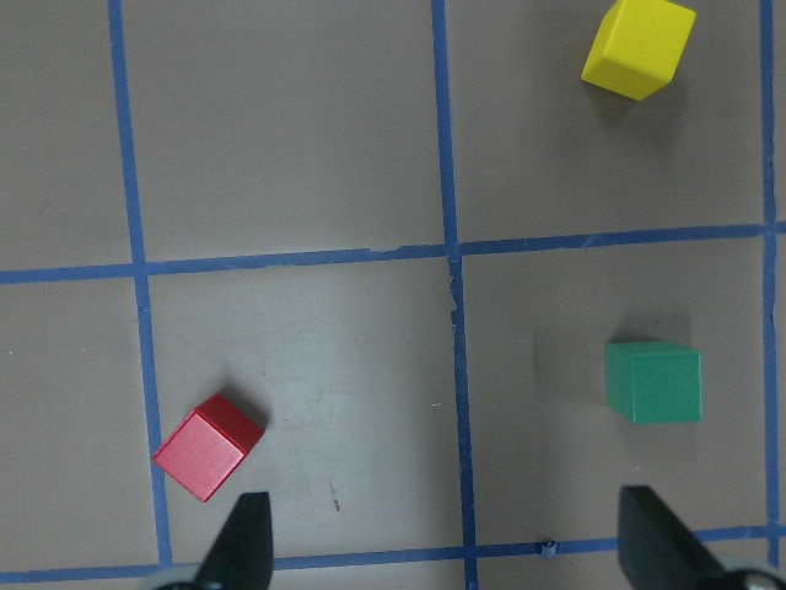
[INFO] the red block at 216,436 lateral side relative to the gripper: Left.
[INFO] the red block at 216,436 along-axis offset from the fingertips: 0.227 meters.
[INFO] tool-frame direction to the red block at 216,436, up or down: Down.
